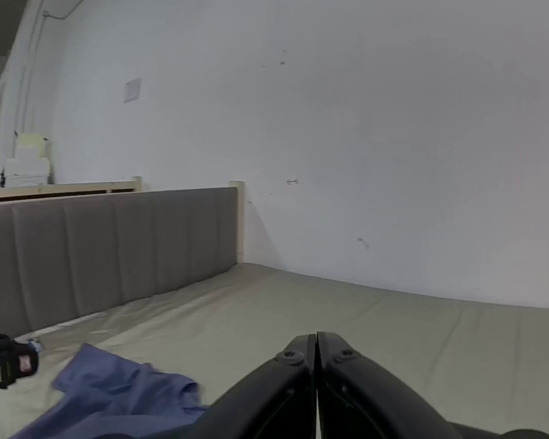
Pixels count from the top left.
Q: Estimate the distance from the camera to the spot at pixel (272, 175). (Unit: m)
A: about 1.31 m
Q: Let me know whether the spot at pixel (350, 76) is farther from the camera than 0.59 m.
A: yes
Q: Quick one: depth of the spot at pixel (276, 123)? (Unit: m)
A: about 1.27 m
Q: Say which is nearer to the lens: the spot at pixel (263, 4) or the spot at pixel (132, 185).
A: the spot at pixel (263, 4)
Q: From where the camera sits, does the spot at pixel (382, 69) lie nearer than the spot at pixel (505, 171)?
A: no
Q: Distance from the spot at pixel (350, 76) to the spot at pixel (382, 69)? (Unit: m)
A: about 0.14 m
